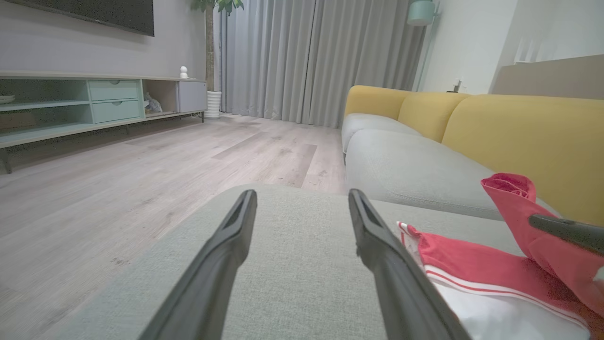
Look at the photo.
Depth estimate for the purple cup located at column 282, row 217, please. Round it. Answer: I don't see a purple cup.
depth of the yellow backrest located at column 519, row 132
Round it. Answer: Close to 0.9 meters.
